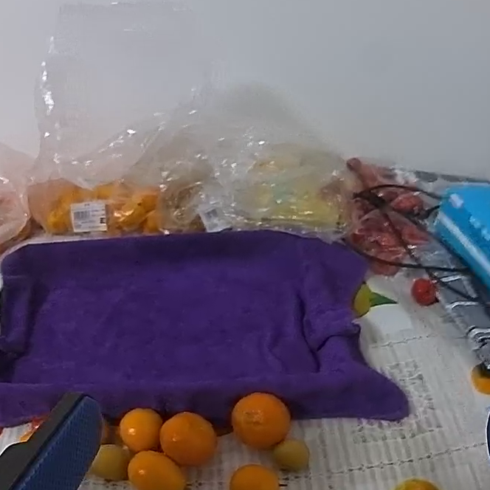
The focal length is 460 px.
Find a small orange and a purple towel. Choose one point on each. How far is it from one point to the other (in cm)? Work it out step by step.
Small orange: at (259, 418), depth ≈ 30.5 cm
Purple towel: at (169, 322), depth ≈ 41.6 cm
Difference in the image plane ≈ 10.8 cm
Depth difference = 41.6 − 30.5 = 11.1 cm
Straight-line distance = √(difference in the image plane² + depth difference²) = √(10.8² + 11.1²) = 15.5 cm
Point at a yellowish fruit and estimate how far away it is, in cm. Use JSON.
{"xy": [292, 455], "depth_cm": 29.8}
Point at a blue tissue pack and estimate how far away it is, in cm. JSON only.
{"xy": [489, 229], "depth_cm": 43.8}
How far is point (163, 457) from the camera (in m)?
0.28
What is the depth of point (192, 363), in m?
0.38
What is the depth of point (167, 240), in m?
0.47
